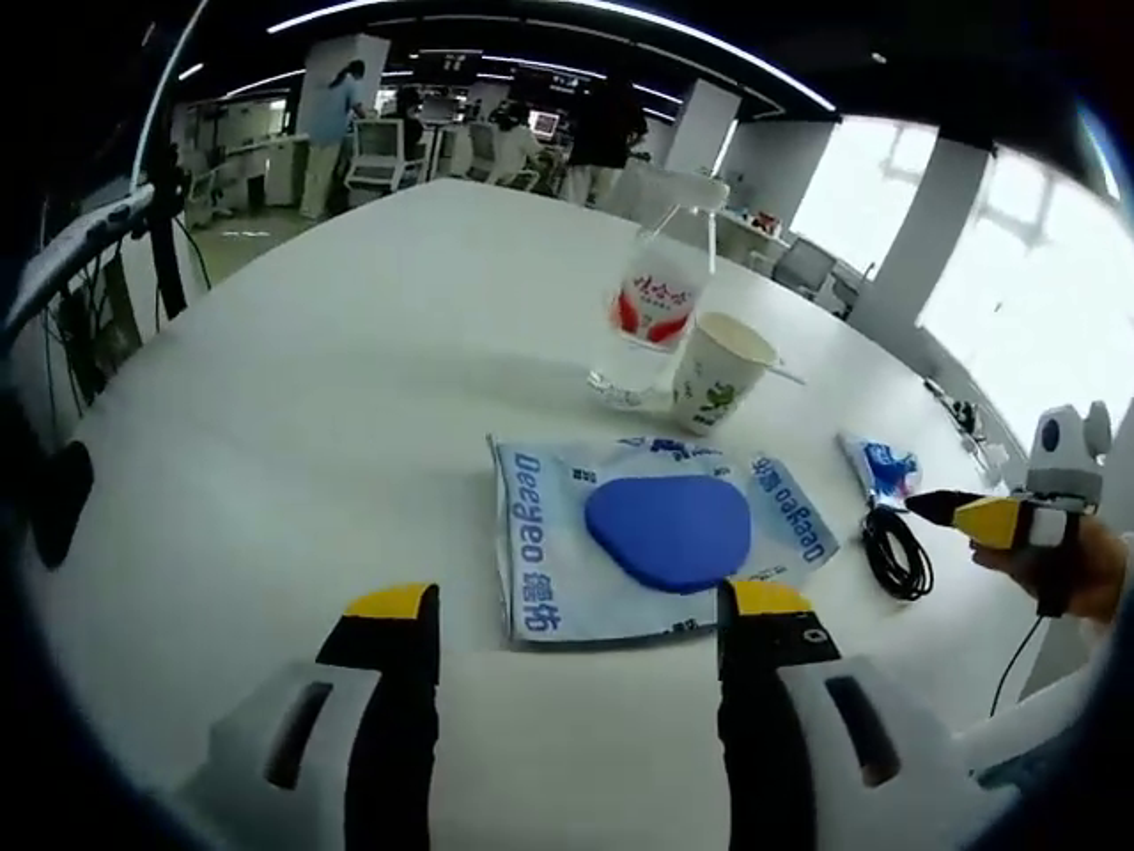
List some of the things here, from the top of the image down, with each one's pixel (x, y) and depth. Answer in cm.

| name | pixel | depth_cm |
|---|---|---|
| gray chair | [482, 133] | 212.2 |
| white office chair | [380, 162] | 193.0 |
| gray chair | [805, 266] | 243.7 |
| gray chair | [847, 295] | 225.2 |
| clear plastic bottle | [649, 312] | 22.3 |
| white paper cup | [723, 359] | 23.3 |
| small blue packet | [886, 476] | 31.7 |
| blue oval object | [674, 534] | 19.4 |
| blue and white packet | [559, 585] | 16.0 |

